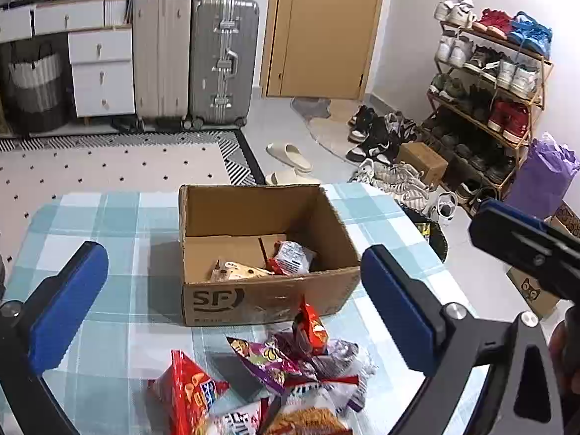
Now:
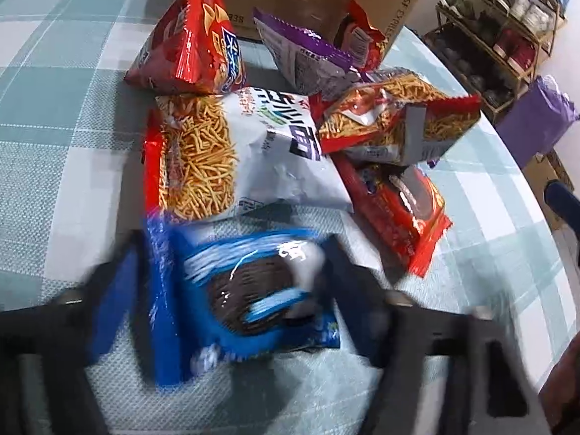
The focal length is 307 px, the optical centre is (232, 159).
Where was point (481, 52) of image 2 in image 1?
[477, 130]
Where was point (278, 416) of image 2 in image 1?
out of view
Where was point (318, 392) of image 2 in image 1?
out of view
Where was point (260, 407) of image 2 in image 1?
out of view
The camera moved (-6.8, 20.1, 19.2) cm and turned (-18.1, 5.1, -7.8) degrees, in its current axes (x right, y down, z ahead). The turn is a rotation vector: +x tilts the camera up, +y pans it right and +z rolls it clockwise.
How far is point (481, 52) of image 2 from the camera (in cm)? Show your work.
In image 1: (477, 130)
Lens distortion: too large to triangulate
Depth ≈ 143.6 cm
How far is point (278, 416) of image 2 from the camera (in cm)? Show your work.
In image 1: out of view, so can't triangulate
Depth ≈ 11.0 cm
